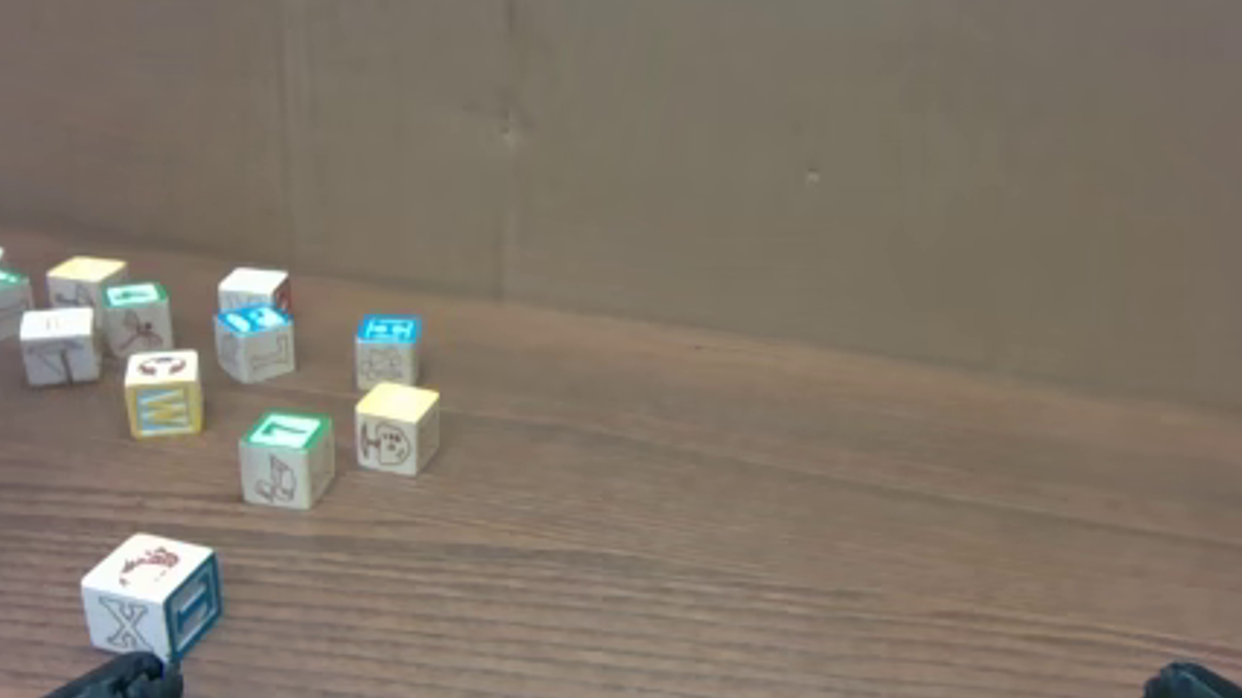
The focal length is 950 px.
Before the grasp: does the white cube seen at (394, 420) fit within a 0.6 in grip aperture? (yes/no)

No

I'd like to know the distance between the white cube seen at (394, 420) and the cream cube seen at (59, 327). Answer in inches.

7.5

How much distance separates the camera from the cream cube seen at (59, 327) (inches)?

18.5

